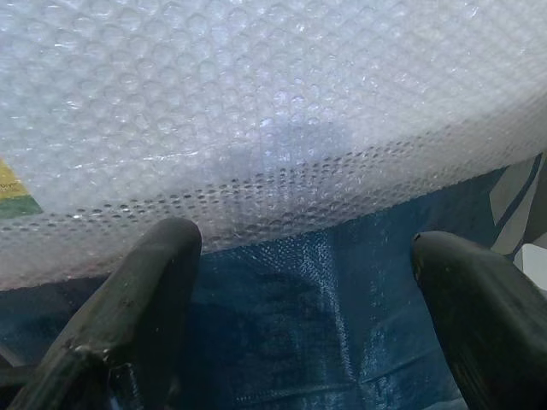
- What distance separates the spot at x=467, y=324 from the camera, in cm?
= 7.4
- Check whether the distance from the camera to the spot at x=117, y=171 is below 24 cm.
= yes
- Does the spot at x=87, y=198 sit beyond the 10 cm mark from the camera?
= yes
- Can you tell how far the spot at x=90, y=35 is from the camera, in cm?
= 13.6
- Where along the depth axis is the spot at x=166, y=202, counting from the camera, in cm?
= 21.5
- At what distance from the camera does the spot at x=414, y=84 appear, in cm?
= 20.5
